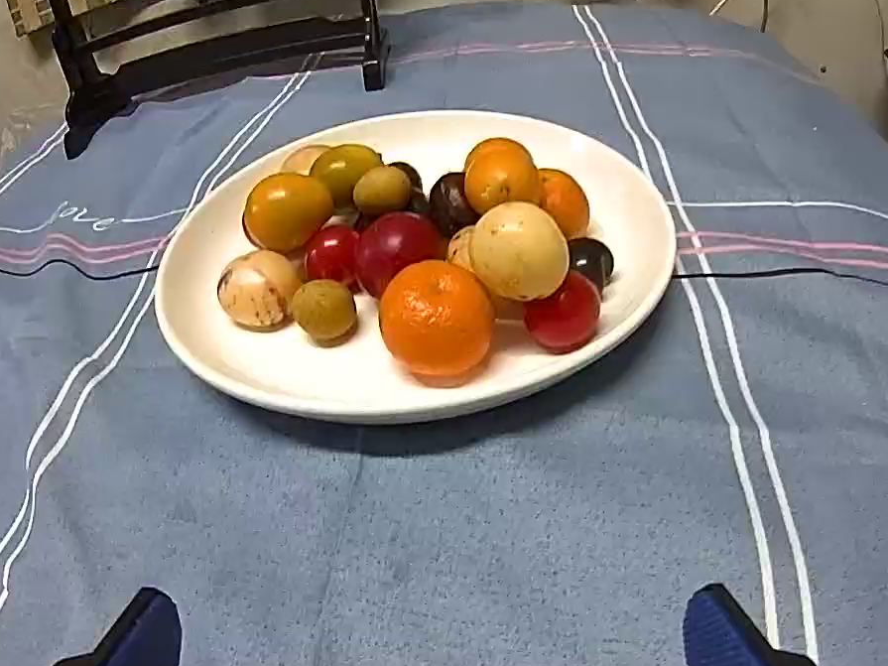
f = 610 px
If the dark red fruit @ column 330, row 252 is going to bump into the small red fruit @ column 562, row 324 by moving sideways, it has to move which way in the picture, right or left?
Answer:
Right
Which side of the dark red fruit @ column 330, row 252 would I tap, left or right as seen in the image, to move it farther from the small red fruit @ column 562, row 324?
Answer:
Right
